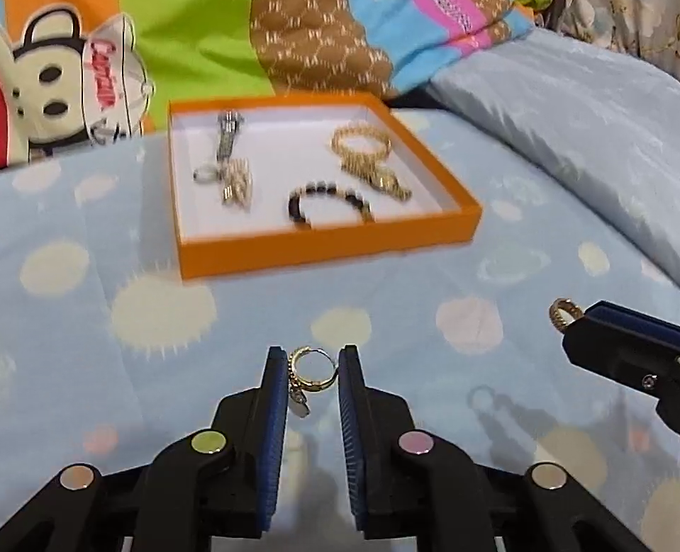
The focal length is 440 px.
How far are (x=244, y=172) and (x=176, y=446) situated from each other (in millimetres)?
285

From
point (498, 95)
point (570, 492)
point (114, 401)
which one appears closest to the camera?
point (570, 492)

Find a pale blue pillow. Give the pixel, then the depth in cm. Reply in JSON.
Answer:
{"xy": [631, 154], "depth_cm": 42.7}

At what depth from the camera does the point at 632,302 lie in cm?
29.4

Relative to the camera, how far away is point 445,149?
420mm

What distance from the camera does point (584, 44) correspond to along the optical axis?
773 millimetres

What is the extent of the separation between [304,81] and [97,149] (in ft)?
0.813

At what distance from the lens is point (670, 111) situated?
2.074ft

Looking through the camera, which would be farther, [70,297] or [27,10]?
[27,10]

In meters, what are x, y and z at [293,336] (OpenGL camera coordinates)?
(-0.025, -0.033, -0.234)

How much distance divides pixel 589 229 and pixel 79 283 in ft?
1.350

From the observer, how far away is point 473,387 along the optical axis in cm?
22.6

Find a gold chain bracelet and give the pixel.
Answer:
(372,151)

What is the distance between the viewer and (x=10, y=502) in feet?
0.448

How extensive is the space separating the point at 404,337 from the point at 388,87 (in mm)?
344

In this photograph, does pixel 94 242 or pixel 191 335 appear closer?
pixel 191 335

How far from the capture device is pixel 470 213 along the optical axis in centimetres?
29.1

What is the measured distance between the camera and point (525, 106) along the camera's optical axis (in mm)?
454

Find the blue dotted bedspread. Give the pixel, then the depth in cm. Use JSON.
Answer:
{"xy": [28, 353], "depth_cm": 19.2}

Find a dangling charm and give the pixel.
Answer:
(310,378)

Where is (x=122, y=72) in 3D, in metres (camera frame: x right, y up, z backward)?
(-0.228, 0.213, -0.384)

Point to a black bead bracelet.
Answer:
(330, 204)

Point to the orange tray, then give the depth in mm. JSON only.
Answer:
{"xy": [333, 250], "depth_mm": 269}
